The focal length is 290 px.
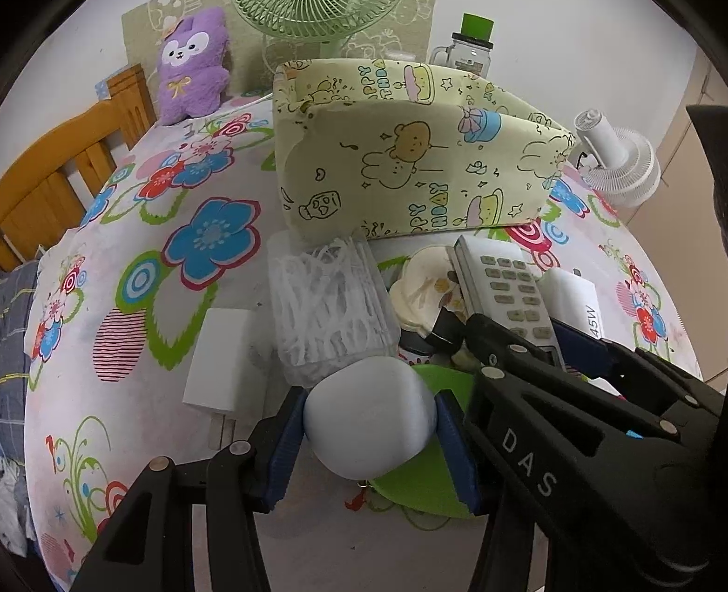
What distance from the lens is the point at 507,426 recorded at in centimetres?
5.6

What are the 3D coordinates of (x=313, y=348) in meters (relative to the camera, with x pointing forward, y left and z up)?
(0.132, 0.024, -0.025)

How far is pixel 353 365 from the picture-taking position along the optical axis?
0.113m

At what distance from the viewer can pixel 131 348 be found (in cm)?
13.9

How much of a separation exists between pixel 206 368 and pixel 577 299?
21.0 cm

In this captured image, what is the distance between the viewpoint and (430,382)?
0.440 feet

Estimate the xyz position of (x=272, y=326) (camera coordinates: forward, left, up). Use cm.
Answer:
(15.5, 5.2, -1.6)

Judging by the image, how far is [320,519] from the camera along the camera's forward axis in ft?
0.333

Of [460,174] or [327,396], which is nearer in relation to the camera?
[327,396]

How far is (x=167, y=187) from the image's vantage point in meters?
0.233

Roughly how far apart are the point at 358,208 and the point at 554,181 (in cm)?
15.7

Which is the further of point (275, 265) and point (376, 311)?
point (275, 265)

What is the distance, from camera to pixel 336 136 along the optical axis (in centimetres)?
11.6

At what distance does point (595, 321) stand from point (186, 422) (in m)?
0.252

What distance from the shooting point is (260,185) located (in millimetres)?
228

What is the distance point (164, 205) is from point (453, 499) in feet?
1.037

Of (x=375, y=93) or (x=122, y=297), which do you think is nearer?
(x=122, y=297)
